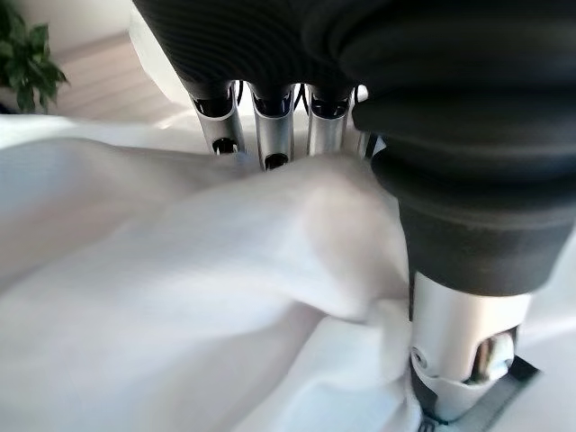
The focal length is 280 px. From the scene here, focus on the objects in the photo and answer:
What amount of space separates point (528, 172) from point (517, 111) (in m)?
0.011

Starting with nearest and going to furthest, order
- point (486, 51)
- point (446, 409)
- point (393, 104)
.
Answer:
point (486, 51) → point (393, 104) → point (446, 409)

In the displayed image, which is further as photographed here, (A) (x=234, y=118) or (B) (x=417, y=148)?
(A) (x=234, y=118)

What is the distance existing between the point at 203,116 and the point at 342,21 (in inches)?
3.36

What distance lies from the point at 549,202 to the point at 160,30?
0.091 m

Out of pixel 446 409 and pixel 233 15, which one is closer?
pixel 233 15

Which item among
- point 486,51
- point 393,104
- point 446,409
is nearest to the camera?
point 486,51

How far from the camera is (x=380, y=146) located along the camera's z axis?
0.329ft

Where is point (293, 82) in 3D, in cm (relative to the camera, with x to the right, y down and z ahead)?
(-0.1, -4.5, 8.6)

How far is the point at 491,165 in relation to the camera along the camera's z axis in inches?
1.91

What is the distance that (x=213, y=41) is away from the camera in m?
0.062

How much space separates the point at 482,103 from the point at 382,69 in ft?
0.073

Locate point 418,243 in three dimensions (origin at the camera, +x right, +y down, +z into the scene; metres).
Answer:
(0.034, 0.004, 0.079)

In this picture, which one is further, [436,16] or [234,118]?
[234,118]

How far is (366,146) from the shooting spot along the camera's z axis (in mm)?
112

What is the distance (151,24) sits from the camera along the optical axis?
0.070m

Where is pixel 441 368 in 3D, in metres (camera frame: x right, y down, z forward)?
(0.042, 0.040, 0.081)

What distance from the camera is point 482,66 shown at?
4.1 centimetres

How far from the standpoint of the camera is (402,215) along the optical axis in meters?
0.079

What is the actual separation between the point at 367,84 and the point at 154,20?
53 mm

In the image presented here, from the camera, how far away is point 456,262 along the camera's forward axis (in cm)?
6.8

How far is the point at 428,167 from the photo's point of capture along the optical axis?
6.0 centimetres

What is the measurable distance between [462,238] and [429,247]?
0.012 metres
